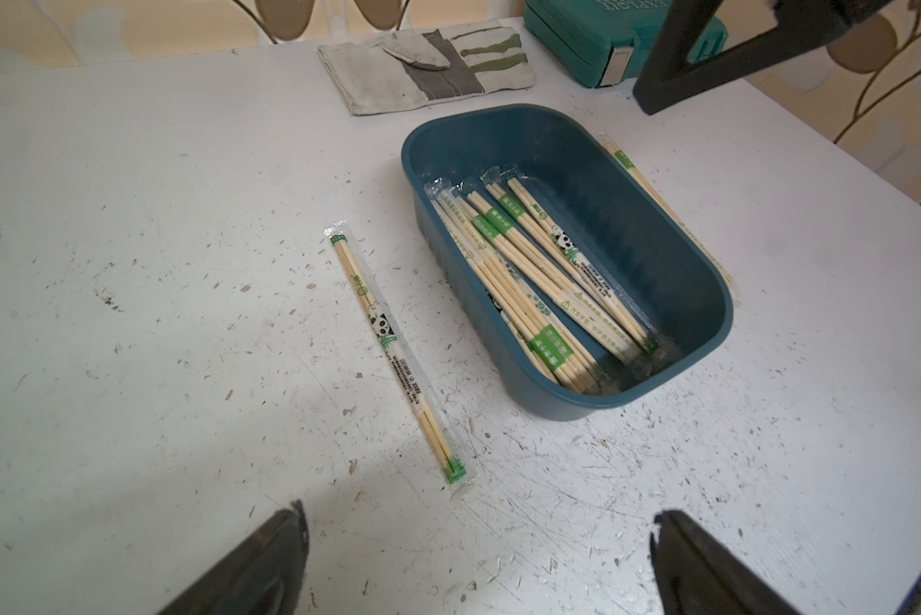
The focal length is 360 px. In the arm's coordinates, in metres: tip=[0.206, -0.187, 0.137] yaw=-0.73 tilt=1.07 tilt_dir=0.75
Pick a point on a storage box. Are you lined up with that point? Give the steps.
Storage box: pixel (614, 222)
Where the gripper would land if it went straight down: (447, 556)
Error right in the picture: about 0.127 m
Error up in the picture: about 0.224 m
Picture right, in the arm's axes = (cos(yaw), sin(yaw)) = (cos(-0.73), sin(-0.73)) = (0.745, -0.667)
Picture up, in the arm's axes = (-sin(yaw), cos(yaw)) = (0.667, 0.745)
Move = error right * picture right + error up * picture up = 0.127 * (0.745, -0.667) + 0.224 * (0.667, 0.745) = (0.244, 0.082) m
New position = tip + move = (0.206, -0.187) + (0.244, 0.082) = (0.450, -0.105) m
Length of the move = sqrt(0.244^2 + 0.082^2) = 0.257 m
Lined up (within 0.02 m)? 0.257 >= 0.02, so no
